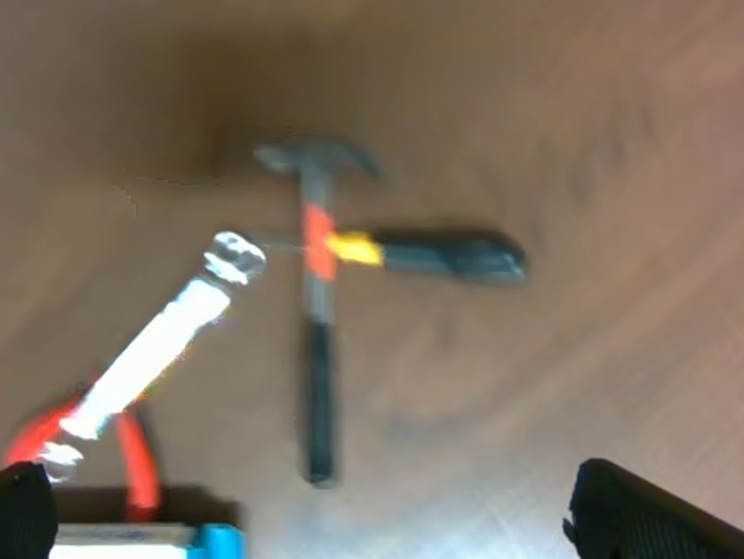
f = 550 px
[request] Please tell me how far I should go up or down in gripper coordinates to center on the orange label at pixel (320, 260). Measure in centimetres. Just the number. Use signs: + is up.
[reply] -3.4
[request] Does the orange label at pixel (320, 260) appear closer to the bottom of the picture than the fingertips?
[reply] no
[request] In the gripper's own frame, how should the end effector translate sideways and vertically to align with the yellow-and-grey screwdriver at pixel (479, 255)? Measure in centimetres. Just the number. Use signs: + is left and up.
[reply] -9.2, -2.7
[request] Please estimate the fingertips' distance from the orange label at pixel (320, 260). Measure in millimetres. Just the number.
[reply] 217
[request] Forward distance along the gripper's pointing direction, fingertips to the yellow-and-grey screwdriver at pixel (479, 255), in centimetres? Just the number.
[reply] 20.4
